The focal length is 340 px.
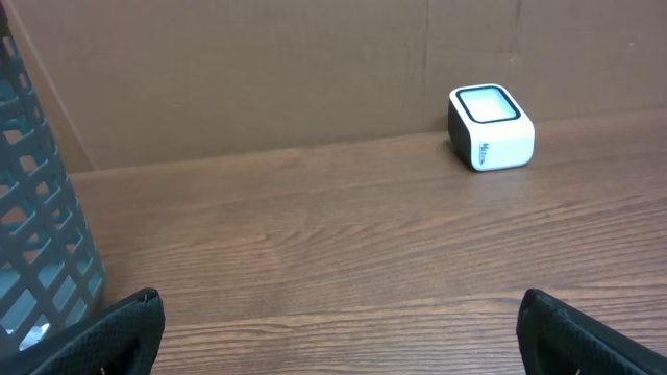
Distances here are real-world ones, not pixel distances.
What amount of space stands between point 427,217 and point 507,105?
0.224 meters

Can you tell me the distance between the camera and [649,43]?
55.6 cm

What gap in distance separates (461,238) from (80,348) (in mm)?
353

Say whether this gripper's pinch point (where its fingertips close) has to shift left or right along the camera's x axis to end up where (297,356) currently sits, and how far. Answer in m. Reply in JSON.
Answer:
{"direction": "left", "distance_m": 0.029}

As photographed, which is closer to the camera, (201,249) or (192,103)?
(201,249)

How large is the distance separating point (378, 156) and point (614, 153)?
0.340 m

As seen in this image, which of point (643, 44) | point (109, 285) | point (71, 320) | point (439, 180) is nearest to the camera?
point (71, 320)

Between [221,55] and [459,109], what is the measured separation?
0.394 m

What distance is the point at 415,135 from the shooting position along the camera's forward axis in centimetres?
61.3

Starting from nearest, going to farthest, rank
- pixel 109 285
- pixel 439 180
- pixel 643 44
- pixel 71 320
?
pixel 71 320 < pixel 109 285 < pixel 439 180 < pixel 643 44

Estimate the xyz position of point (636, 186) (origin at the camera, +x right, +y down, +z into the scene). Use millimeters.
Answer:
(368, -2, 409)

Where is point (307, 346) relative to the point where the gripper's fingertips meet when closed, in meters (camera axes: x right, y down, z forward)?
(-0.021, 0.094, 0.178)

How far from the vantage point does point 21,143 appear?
221 millimetres

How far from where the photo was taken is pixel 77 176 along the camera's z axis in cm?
62.2

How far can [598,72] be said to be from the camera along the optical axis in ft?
1.899

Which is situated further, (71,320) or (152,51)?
(152,51)

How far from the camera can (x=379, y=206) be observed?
43.3 centimetres

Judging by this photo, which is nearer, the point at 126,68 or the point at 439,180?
the point at 439,180

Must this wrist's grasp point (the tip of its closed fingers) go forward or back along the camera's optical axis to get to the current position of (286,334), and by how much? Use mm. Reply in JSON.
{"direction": "forward", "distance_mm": 189}

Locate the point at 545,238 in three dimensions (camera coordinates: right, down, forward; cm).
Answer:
(21.9, 5.1, 34.9)

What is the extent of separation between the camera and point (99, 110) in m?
0.614

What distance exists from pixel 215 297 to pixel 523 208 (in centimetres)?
35.5

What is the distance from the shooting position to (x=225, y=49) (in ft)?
1.841

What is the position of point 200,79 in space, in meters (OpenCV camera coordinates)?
(-0.234, -0.190, 0.586)

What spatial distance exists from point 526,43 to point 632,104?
9.63 inches

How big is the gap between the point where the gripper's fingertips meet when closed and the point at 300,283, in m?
0.247

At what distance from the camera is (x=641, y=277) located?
29.4 cm
